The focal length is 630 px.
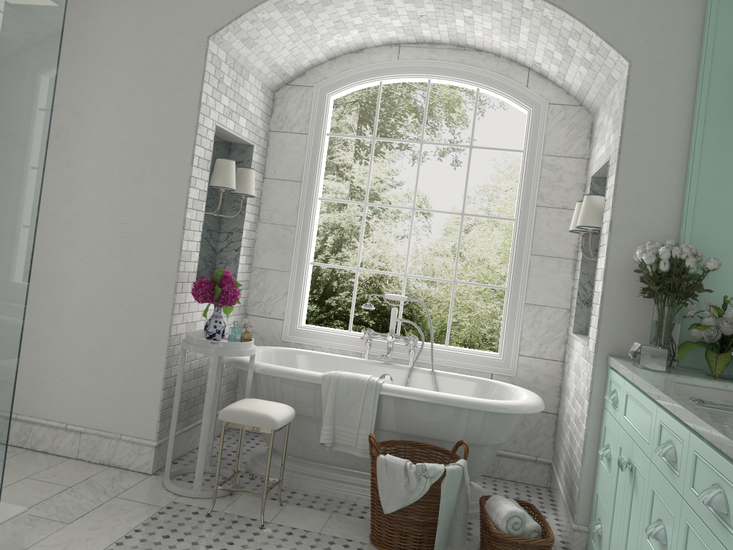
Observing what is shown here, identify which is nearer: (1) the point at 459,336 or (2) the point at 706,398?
(2) the point at 706,398

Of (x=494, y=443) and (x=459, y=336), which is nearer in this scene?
(x=494, y=443)

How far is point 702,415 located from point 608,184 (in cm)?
191

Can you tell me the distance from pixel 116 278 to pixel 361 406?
5.73 feet

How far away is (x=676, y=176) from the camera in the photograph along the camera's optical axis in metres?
3.41

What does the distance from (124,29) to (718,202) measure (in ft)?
12.1

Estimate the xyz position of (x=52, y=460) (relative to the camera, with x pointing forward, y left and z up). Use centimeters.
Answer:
(397, 197, -133)

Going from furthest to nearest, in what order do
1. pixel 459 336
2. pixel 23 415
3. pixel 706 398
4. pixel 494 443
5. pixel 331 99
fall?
pixel 459 336
pixel 331 99
pixel 23 415
pixel 494 443
pixel 706 398

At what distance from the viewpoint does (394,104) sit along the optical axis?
1017cm

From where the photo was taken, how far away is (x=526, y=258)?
186 inches

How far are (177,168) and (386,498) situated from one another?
7.60 feet

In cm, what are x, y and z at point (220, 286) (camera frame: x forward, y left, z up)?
(391, 90, -24)

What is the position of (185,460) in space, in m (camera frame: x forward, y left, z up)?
(4.25, 1.21, -1.42)

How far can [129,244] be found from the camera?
402 centimetres

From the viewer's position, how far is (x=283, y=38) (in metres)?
4.44

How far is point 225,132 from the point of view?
14.6ft

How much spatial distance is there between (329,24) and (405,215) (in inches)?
227

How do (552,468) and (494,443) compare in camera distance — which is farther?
(552,468)

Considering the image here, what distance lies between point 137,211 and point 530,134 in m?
2.84

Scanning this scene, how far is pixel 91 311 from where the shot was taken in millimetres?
4052

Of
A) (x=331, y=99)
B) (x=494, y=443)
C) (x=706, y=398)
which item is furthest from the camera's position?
(x=331, y=99)

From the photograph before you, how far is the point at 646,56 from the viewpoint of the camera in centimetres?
347

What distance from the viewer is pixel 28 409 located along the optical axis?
411 centimetres
